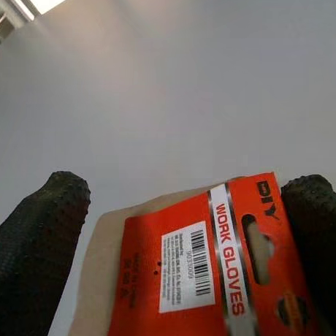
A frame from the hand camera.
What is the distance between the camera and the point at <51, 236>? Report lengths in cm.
about 7.1 cm
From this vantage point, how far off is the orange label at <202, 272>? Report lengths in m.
about 0.092 m
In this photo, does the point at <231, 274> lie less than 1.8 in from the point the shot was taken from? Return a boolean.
false
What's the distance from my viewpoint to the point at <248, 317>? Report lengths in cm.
about 7.7 cm
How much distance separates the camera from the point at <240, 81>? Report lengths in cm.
about 16.1 cm
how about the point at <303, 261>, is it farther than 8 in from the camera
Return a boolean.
false
